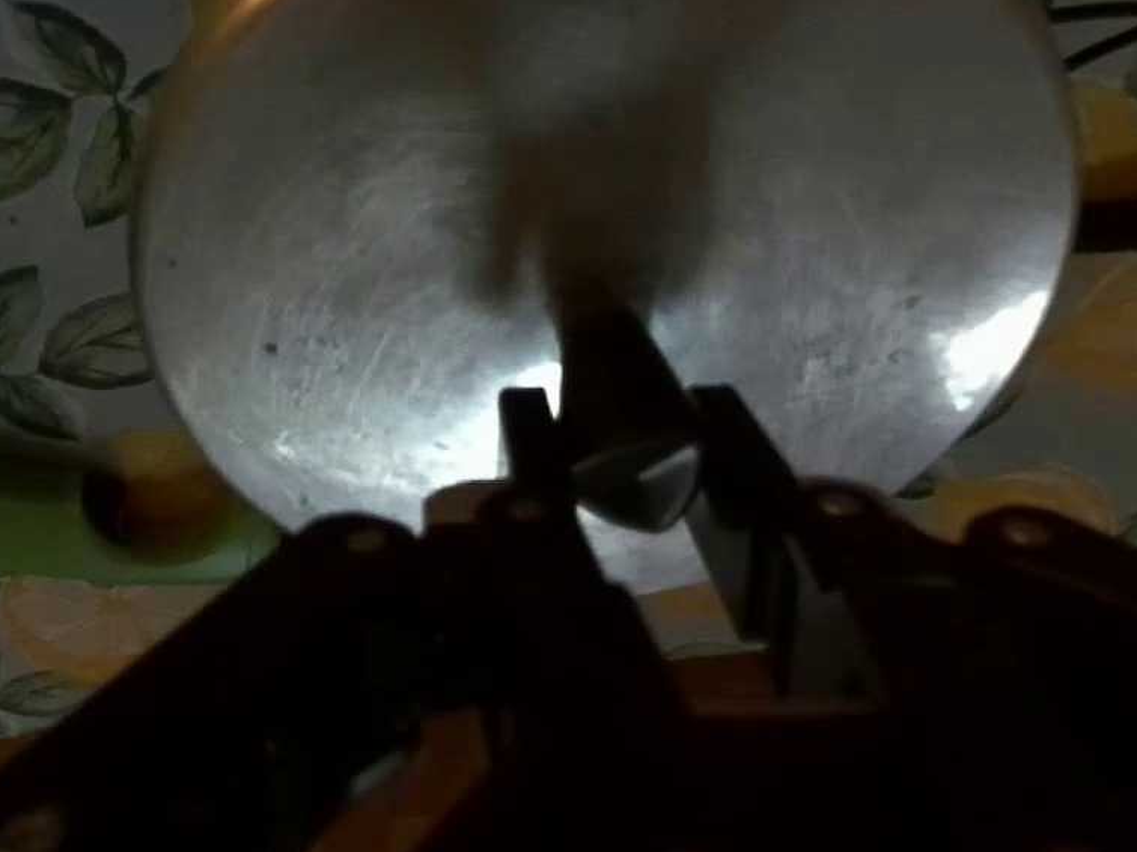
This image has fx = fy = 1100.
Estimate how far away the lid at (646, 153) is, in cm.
16.1
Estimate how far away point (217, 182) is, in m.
0.16
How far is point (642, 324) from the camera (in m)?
0.17
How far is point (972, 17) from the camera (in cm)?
15.0
